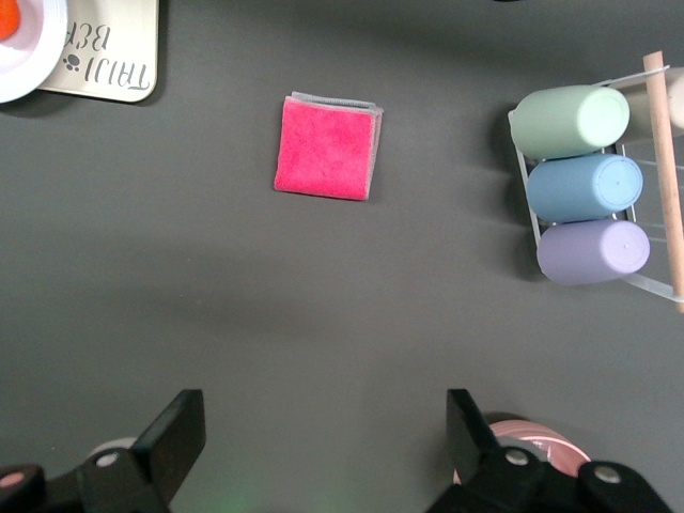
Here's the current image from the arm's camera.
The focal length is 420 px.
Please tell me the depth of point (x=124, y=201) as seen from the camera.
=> Approx. 548 mm
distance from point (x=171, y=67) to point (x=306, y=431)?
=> Approx. 534 mm
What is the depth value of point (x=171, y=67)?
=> Approx. 514 mm
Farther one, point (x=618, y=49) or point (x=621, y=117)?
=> Point (x=618, y=49)
